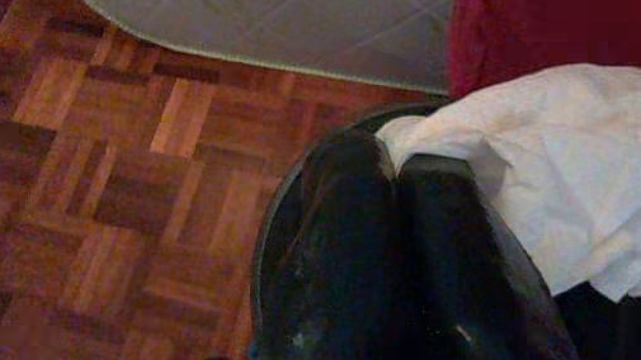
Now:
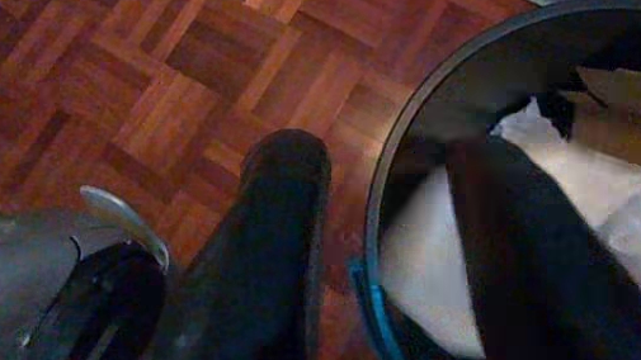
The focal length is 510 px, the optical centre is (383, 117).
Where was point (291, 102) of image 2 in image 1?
[210, 222]
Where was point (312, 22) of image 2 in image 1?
[212, 150]
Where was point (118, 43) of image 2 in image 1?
[45, 215]
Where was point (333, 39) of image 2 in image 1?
[232, 160]
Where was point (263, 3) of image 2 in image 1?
[166, 145]
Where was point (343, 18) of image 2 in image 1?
[236, 140]
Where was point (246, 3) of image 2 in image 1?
[152, 149]
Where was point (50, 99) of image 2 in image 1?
out of view
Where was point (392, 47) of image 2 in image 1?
[283, 153]
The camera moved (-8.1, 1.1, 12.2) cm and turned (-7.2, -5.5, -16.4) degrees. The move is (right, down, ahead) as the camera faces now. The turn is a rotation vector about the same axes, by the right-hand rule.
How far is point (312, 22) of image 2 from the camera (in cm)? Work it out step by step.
Same point in image 1: (212, 150)
Lens distortion: small
With the camera's turn undone = (212, 150) rotated by (7.2, 5.5, 16.4) degrees = (270, 45)
Shift in x = 270 - 312 = -42 px
Pixels from centre = 270 - 383 = -113 px
Depth = (focal length · move right - pixels from centre · move ahead) / shift = (510 · (-8.1) - (-113) · 12.2) / (-42) = (-4131 - (-1378.6)) / (-42) = -2752.4 / (-42) = 65.5 cm
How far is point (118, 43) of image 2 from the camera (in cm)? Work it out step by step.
Same point in image 1: (45, 215)
Lens distortion: small
With the camera's turn undone = (45, 215) rotated by (7.2, 5.5, 16.4) degrees = (108, 61)
Shift in y = 61 - 43 = 18 px
Pixels from centre = 61 - 117 = -56 px
Depth = (focal length · move down - pixels from centre · move ahead) / shift = (510 · 1.1 - (-56) · 12.2) / 18 = (561 - (-683.2)) / 18 = 1244.2 / 18 = 69.1 cm
